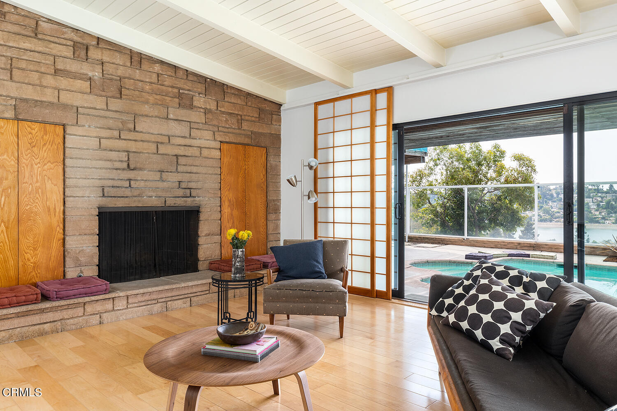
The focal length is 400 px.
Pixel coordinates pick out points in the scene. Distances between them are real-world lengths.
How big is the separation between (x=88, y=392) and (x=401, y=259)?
10.9 feet

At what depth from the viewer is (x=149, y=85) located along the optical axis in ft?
14.8

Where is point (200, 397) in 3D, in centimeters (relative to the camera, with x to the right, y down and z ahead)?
(-64, 114, 234)

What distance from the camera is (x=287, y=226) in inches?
230

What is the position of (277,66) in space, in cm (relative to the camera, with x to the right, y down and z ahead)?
(-38, -172, 493)

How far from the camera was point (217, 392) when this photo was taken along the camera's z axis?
239 centimetres

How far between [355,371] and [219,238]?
9.72 ft

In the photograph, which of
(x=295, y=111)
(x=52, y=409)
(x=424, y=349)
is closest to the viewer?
(x=52, y=409)

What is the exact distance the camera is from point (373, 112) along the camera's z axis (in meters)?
4.81

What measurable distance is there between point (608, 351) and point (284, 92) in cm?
513

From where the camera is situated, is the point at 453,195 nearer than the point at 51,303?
No

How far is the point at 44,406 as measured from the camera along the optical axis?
2.20m

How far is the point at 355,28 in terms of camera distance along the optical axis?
12.6ft

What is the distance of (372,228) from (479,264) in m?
2.23

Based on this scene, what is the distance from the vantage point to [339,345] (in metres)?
3.20

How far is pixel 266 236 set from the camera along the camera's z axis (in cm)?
574

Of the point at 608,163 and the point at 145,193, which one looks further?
the point at 145,193

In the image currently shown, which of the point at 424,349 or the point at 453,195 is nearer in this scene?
the point at 424,349

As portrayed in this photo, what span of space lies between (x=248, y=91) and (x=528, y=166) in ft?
19.4

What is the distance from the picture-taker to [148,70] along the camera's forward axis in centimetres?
450

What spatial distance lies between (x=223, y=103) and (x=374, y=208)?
2407mm

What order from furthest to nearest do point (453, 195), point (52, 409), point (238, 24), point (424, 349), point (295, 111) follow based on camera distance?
point (453, 195)
point (295, 111)
point (238, 24)
point (424, 349)
point (52, 409)

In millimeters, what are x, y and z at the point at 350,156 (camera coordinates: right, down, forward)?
(542, -632, 5098)
